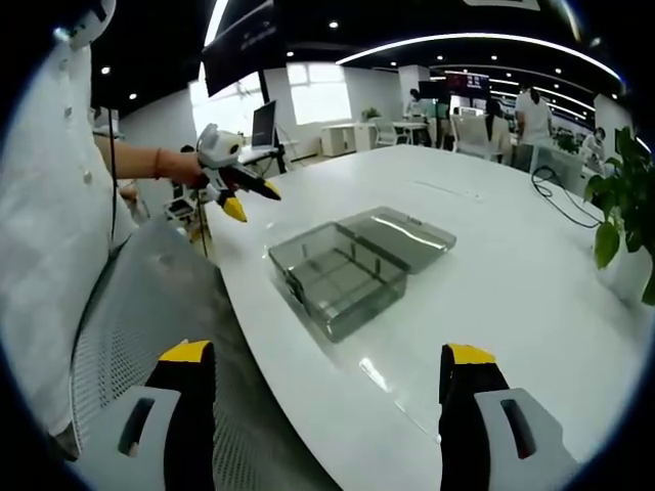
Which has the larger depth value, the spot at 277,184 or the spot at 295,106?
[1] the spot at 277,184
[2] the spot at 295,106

[2]

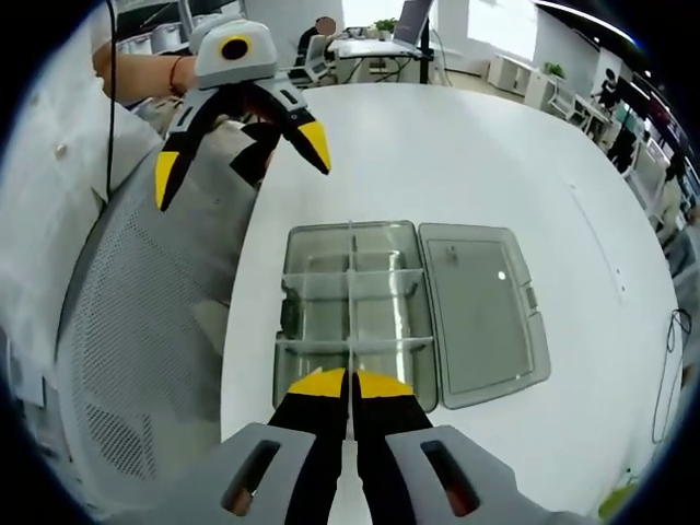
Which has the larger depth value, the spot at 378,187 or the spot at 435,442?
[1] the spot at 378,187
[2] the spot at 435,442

[1]

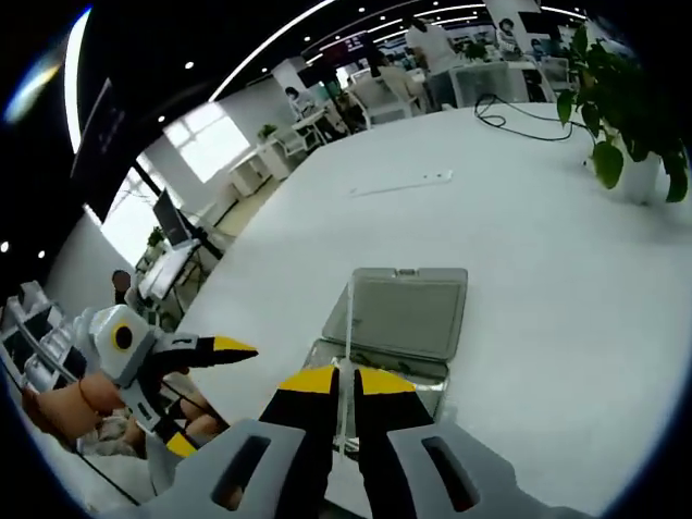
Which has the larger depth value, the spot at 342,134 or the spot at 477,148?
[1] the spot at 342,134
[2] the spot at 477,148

[1]

